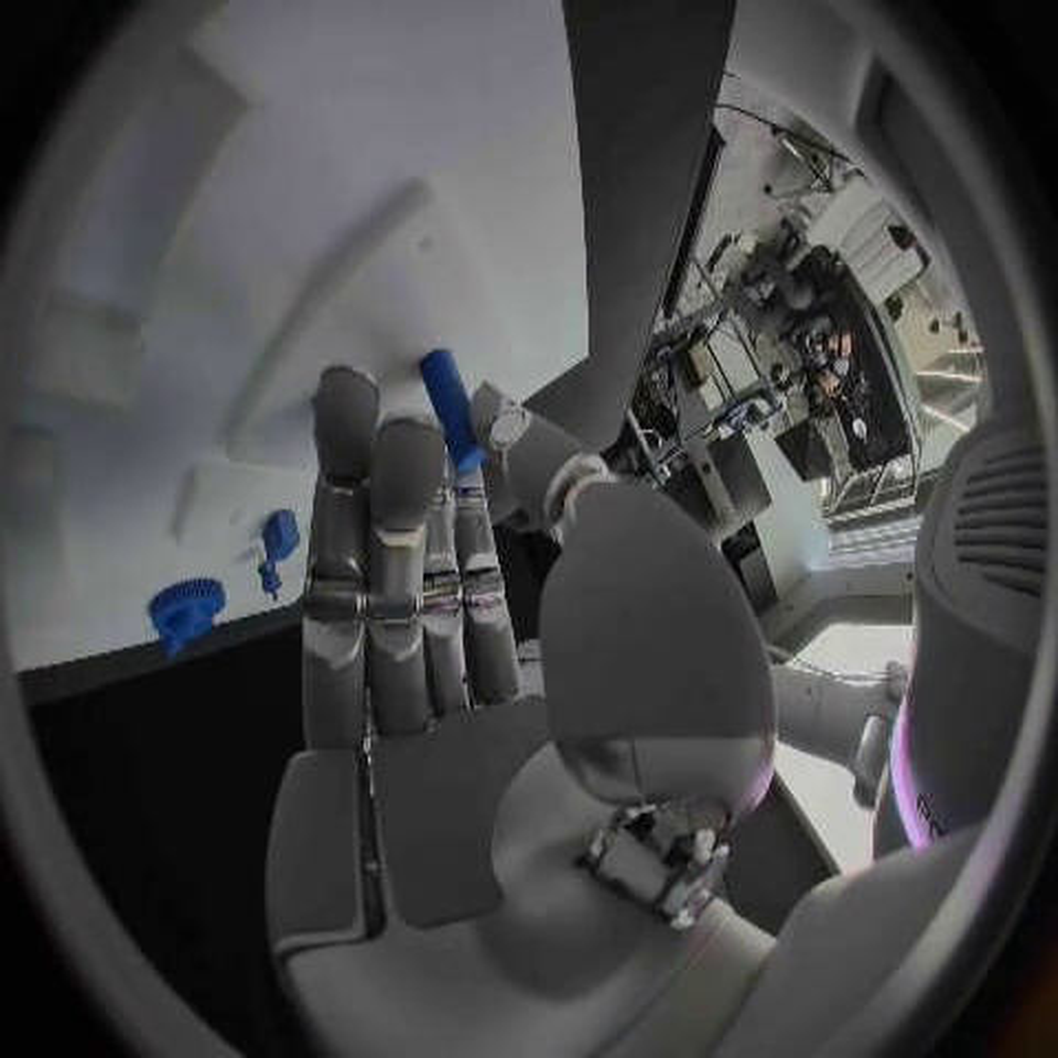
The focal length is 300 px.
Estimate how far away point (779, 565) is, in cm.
259.5
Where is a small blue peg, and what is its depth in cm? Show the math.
Position in the image: (450, 411)
Endpoints: (432, 351), (471, 468)
Size in the image = √((471 - 432)² + (468 - 351)²) = 123 px
True size ≈ 4.5 cm
Depth = focal length · true size / size in the image = 300 · 4.5 / 123 = 11.0 cm
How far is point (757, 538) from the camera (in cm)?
276.1
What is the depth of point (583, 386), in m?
0.262
